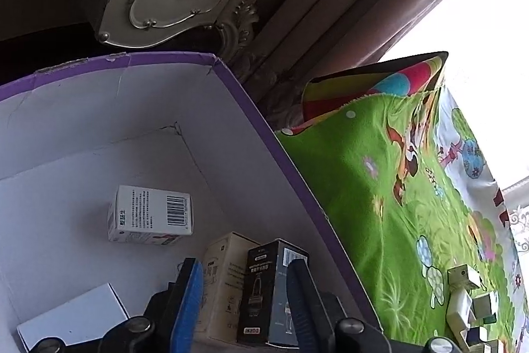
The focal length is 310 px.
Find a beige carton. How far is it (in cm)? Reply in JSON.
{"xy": [223, 285], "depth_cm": 24.6}
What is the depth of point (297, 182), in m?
0.254
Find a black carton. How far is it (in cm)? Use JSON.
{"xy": [273, 295], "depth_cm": 22.0}
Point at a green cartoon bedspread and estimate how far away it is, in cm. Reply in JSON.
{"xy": [397, 216], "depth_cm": 32.5}
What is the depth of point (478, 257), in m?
0.492
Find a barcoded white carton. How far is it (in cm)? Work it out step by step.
Position in the image: (151, 216)
Edge pixels: (108, 212), (192, 217)
Size in the image = sqrt((192 - 108)**2 + (217 - 212)**2) = 84 px
Real size ~ 7.3 cm
Depth = focal length * real size / size in the image = 310 * 7.3 / 84 = 26.9 cm
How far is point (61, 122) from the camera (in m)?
0.221
